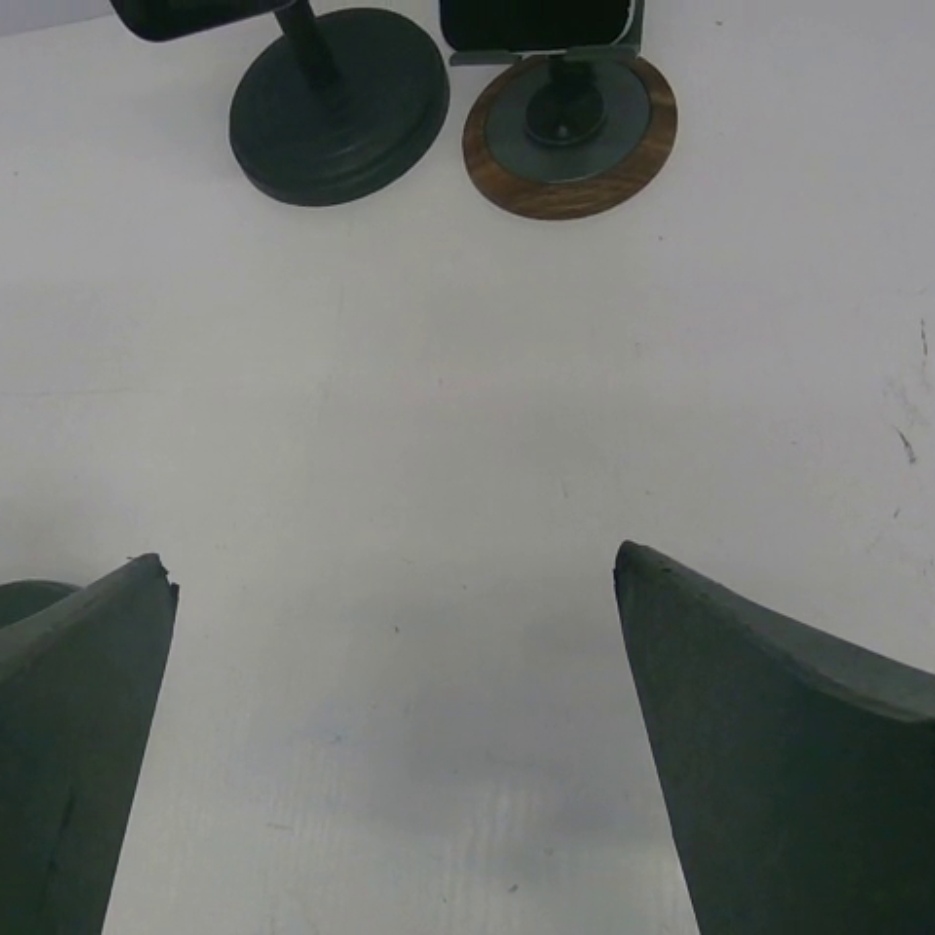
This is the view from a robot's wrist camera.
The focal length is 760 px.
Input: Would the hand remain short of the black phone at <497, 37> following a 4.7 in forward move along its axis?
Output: Yep
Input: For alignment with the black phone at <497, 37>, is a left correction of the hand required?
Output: Nope
